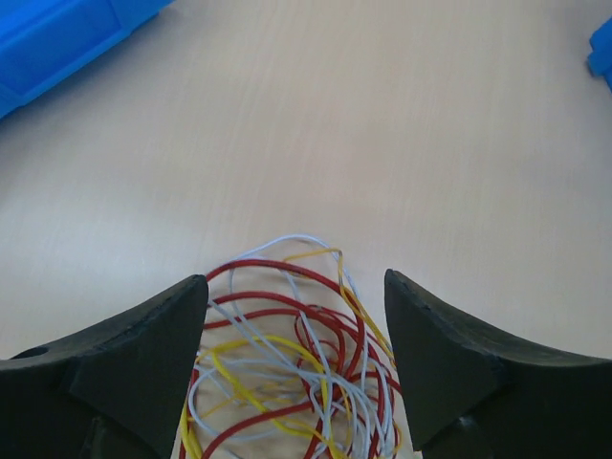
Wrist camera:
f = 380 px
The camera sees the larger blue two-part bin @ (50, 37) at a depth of 18 centimeters.
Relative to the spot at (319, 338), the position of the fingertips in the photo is higher.
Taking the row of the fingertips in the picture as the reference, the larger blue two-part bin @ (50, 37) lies above it.
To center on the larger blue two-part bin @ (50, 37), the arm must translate left.
